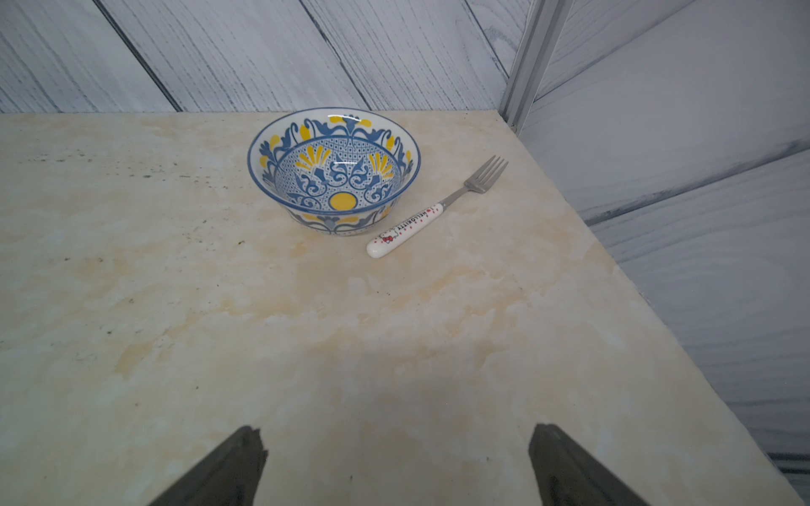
**Question:** Question for the scene: gripper goes 10 cm ahead in its facing direction — is the blue patterned bowl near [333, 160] still beyond it?
A) No B) Yes
**Answer:** B

**Question:** The gripper tips — how far from the fork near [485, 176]?
A) 25.1 cm B) 12.5 cm C) 50.3 cm D) 100.9 cm
**Answer:** A

**Question:** I need to point straight at the blue patterned bowl. How much left/right, how much up/down?
A) left: 5.9 cm and down: 5.3 cm B) left: 5.9 cm and up: 5.3 cm C) right: 5.9 cm and up: 5.3 cm D) right: 5.9 cm and down: 5.3 cm
**Answer:** B

